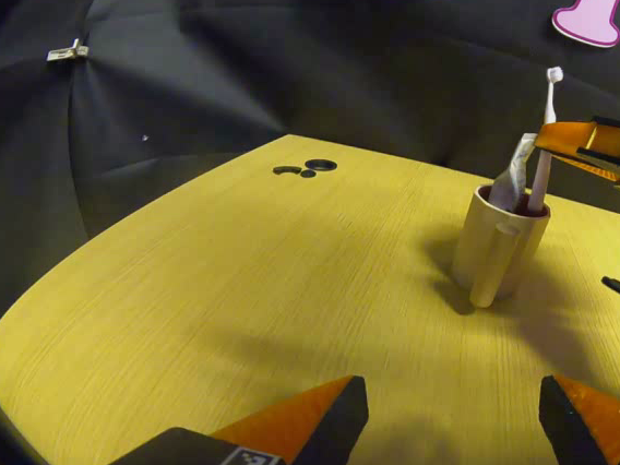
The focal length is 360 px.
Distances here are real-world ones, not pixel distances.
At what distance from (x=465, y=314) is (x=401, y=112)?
16.71 inches

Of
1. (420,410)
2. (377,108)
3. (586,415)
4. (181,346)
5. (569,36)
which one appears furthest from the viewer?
(377,108)

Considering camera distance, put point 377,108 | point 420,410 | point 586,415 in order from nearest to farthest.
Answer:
point 586,415 → point 420,410 → point 377,108

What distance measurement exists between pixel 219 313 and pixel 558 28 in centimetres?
57.9

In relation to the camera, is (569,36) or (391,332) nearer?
(391,332)

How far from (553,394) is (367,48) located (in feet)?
1.878

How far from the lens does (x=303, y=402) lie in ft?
0.409

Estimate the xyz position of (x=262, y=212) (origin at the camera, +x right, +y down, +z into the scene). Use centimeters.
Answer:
(-5.8, -2.6, 42.1)

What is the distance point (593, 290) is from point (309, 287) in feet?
1.006

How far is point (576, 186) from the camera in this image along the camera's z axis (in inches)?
18.88

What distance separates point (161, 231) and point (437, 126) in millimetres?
463

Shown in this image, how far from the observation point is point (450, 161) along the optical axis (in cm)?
57.0

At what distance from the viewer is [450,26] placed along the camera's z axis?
410 mm

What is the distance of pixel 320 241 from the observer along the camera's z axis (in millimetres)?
369

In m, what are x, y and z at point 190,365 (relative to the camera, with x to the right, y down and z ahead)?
(-0.097, 0.104, 0.231)

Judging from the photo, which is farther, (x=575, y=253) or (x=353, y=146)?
(x=353, y=146)

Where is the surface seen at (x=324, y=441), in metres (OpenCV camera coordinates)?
(-0.003, 0.077, 0.098)

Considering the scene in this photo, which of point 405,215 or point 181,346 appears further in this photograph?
point 405,215

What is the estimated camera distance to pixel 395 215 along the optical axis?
424 millimetres

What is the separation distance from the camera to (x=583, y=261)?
334 mm

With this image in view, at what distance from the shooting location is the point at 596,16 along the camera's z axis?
0.932 ft

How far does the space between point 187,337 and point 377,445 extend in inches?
6.38

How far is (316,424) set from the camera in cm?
10.8
